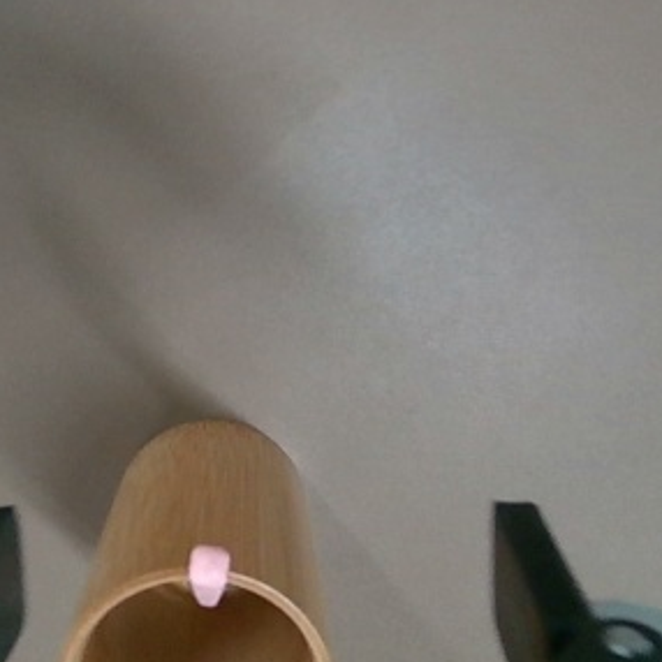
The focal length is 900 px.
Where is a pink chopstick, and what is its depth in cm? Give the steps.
Location: (211, 577)
Edge pixels: (209, 545), (209, 607)
Span in the image = 607 - 545 = 62 px
Physical span ≈ 1.7 cm
Depth = focal length * physical span / span in the image = 900 * 1.7 / 62 = 24.7 cm
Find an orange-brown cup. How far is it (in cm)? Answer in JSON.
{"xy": [197, 628], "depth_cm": 34.1}
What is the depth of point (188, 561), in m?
0.259
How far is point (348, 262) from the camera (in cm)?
36.4
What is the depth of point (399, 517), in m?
0.375
